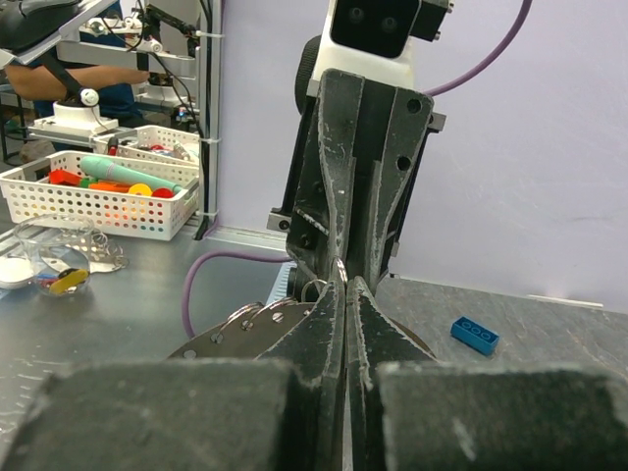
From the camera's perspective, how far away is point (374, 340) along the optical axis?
0.287 feet

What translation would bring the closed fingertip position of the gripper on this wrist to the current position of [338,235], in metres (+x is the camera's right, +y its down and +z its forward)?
(-0.001, -0.017, 0.036)

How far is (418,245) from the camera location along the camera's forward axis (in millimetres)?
825

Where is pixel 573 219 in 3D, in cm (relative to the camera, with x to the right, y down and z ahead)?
(49.1, -3.1, 75.9)

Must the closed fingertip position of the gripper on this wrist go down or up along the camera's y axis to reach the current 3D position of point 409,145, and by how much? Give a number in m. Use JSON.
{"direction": "up", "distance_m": 0.063}

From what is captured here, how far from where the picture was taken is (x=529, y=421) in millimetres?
30

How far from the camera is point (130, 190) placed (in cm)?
77.2

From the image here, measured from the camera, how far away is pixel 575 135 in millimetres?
697

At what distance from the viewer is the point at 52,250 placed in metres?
0.682

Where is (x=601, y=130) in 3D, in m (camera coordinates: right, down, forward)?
(0.497, -0.182, 0.686)

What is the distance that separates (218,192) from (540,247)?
0.632 meters

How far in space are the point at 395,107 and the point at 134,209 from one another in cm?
64.2

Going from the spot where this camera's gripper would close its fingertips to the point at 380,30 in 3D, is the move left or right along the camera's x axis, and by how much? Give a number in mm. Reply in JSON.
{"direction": "right", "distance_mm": 24}

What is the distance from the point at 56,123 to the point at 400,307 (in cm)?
107.2

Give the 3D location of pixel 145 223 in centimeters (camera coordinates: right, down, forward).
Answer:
(-29.0, -2.1, 76.3)

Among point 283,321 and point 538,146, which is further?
point 538,146

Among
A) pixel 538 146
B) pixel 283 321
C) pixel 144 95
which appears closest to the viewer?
pixel 283 321

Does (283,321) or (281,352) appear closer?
(281,352)

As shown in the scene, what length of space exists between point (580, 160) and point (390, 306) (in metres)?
0.431

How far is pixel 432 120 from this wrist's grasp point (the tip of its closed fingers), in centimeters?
13.0

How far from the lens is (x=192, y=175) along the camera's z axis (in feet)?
2.989

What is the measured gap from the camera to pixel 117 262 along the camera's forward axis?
69.6 centimetres

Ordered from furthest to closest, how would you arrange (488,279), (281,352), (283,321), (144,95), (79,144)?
(144,95) → (79,144) → (488,279) → (283,321) → (281,352)

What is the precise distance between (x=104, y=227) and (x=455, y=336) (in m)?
0.619

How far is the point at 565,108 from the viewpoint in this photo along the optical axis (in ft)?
2.233

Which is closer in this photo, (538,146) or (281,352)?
(281,352)

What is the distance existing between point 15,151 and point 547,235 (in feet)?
12.296
